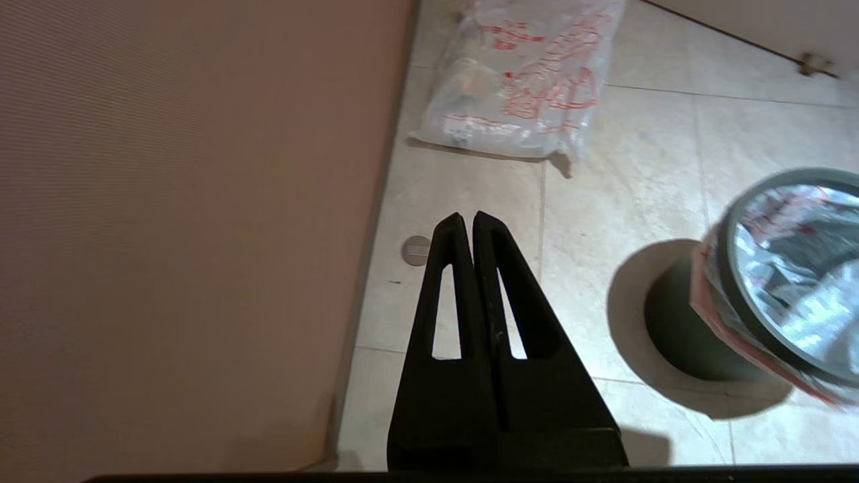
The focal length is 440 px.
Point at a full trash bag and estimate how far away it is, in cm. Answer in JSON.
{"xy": [521, 81], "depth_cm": 83.3}
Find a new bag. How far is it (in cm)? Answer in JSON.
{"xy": [792, 268], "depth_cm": 60.1}
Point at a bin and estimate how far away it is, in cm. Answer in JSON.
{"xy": [678, 322], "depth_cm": 62.9}
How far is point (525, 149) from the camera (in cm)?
81.6
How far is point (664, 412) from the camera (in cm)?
67.3
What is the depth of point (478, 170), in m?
0.842
